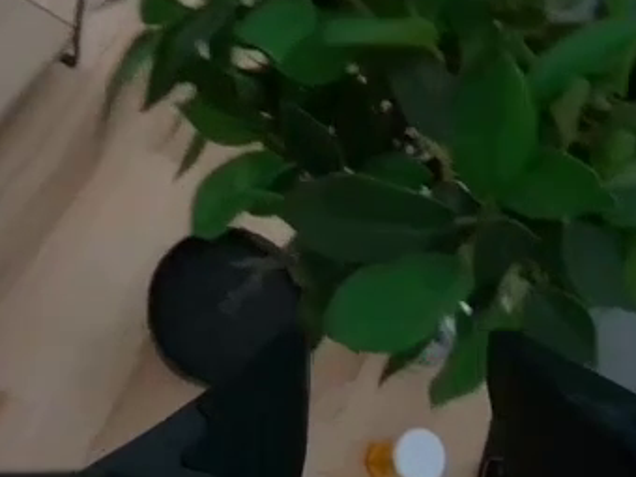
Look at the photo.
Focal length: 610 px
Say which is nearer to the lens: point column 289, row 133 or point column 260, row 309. Point column 289, row 133 is nearer.
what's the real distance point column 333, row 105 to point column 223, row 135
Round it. The distance is about 5 cm.
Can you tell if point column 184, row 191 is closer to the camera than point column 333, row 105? Nope
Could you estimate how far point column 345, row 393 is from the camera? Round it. It's roughly 56 cm from the lens.
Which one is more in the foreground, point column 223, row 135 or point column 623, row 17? Point column 623, row 17 is closer to the camera.
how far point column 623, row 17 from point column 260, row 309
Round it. My estimate is 33 cm.
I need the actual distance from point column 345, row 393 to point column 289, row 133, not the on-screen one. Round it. About 40 cm, straight-line.
